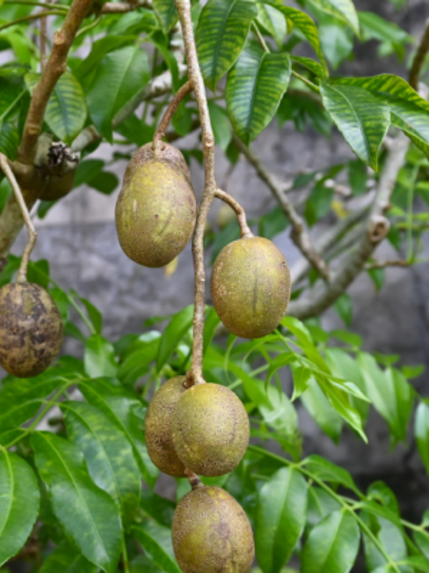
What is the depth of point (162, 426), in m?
0.43
